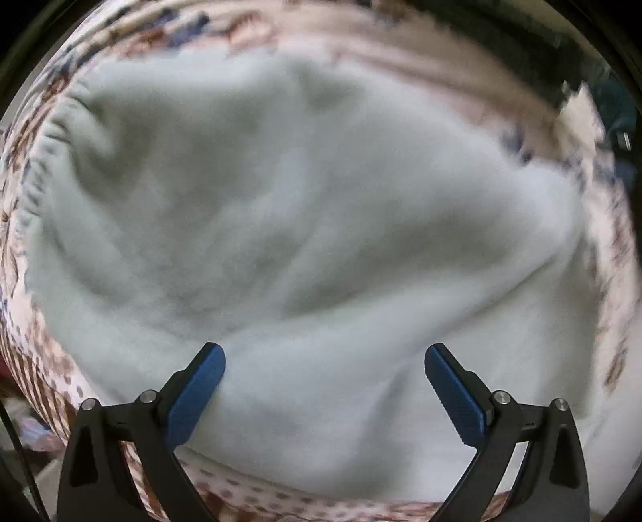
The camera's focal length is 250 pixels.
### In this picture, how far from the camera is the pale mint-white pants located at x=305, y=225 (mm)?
108 millimetres

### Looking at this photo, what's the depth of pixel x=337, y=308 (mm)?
115 millimetres

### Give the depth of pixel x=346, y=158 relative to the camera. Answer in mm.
108 millimetres

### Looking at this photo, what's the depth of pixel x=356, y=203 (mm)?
109 millimetres

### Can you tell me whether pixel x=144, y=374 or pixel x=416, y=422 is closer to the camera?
pixel x=144, y=374

